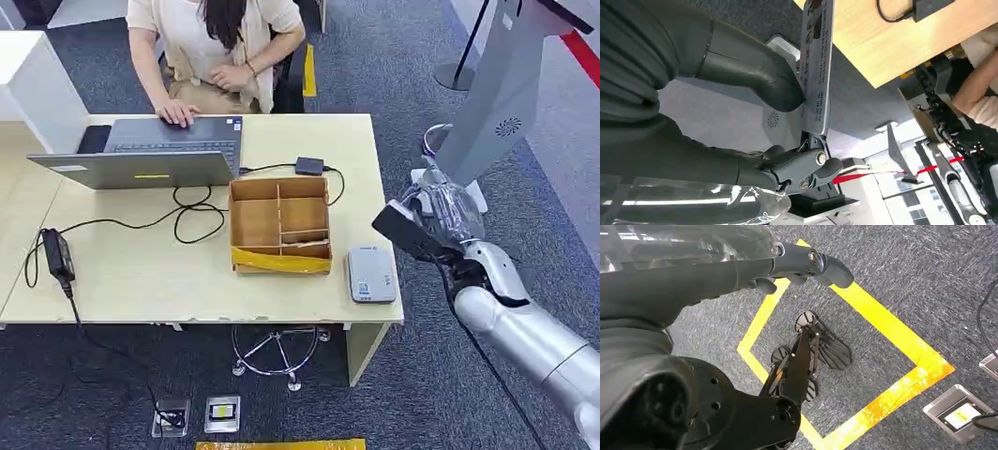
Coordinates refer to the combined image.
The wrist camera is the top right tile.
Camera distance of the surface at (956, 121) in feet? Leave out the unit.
5.2
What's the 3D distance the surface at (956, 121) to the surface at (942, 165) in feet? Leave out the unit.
1.2
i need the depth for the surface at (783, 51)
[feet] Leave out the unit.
4.5
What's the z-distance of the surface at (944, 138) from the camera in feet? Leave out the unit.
5.4
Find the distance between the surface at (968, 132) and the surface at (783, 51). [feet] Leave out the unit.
4.7
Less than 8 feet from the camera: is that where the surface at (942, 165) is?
yes
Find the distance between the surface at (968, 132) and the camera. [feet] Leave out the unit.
4.7
